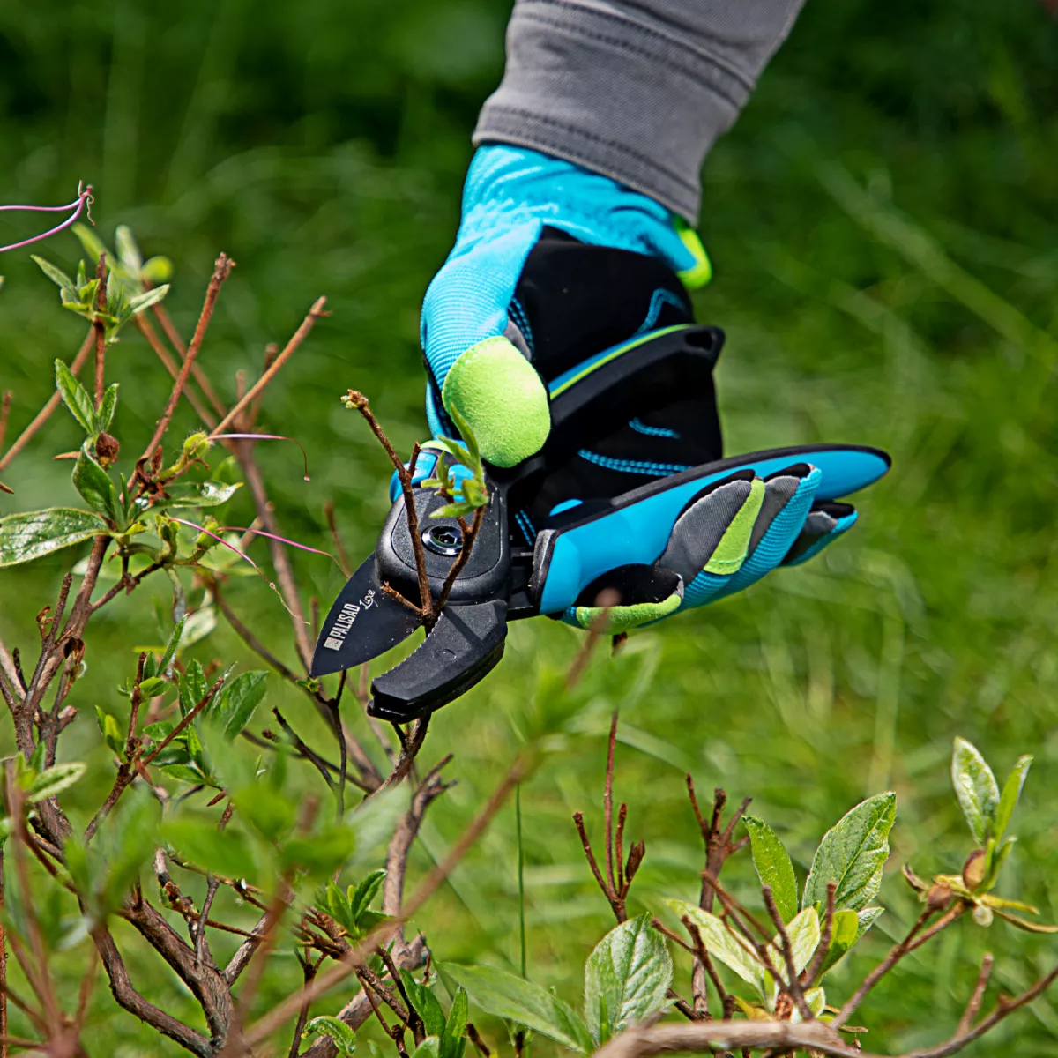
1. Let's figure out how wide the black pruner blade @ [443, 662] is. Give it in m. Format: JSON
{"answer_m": 0.021}
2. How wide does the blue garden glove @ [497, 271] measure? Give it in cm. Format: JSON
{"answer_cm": 10.1}
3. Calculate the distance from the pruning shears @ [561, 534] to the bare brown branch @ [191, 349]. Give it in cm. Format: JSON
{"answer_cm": 16.1}
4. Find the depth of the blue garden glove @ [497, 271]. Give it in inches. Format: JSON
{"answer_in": 28.9}
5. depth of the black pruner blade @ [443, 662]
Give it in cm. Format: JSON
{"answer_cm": 57.8}
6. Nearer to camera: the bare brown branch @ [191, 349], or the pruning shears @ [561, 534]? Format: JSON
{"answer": "bare brown branch"}
